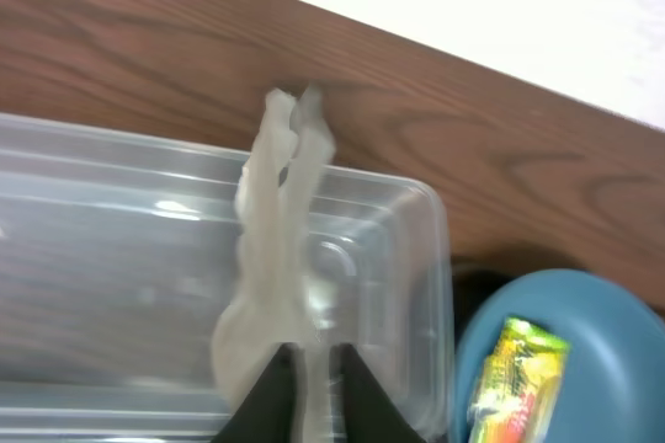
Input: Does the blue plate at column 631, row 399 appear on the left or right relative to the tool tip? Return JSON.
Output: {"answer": "right"}
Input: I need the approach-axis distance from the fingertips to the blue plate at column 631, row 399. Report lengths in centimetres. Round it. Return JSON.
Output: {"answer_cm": 14}
